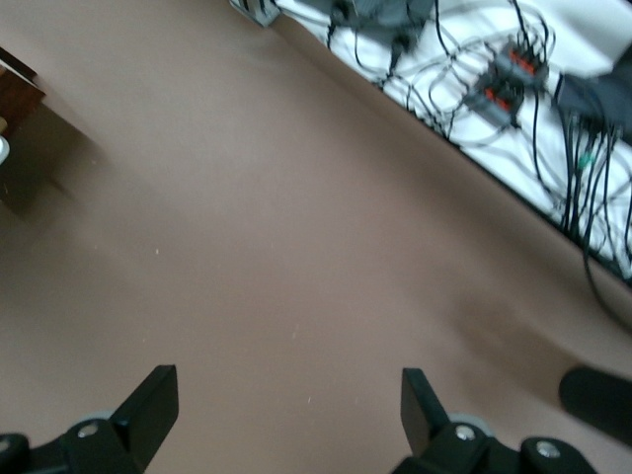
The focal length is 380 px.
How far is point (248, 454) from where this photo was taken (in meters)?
0.624

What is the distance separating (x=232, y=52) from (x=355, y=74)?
0.220m

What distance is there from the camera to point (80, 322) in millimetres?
632

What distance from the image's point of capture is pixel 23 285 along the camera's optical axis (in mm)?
633

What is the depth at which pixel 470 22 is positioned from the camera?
68.2 centimetres

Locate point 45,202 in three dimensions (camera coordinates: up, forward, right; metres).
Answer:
(0.061, 0.644, -0.464)

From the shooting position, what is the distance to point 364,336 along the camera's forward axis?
2.109 ft

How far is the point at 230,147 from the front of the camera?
0.660m

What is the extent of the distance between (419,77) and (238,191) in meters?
0.377

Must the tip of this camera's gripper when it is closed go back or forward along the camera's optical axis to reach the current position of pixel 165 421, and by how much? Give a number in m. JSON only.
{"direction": "back", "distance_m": 0.025}

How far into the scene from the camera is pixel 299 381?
0.634 m

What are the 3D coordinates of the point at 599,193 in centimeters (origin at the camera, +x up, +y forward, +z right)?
(7.9, 66.0, 49.1)

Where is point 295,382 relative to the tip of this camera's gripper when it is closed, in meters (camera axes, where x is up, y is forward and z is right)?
(-0.180, 0.471, -0.027)

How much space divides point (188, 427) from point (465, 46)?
2.663 ft

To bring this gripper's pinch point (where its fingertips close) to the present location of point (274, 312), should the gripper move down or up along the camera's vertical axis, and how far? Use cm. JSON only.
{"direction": "down", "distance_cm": 6.4}

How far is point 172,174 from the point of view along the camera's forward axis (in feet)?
2.146

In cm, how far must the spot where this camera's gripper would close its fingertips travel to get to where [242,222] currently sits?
50.9

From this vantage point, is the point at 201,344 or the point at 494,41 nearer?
the point at 201,344

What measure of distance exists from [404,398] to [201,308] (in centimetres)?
54.8

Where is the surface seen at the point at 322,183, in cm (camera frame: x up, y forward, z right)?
(9.5, 66.0, 0.7)

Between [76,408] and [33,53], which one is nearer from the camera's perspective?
[76,408]

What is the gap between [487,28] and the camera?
0.681m

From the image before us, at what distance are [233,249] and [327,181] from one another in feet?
0.649

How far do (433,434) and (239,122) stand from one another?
633 mm
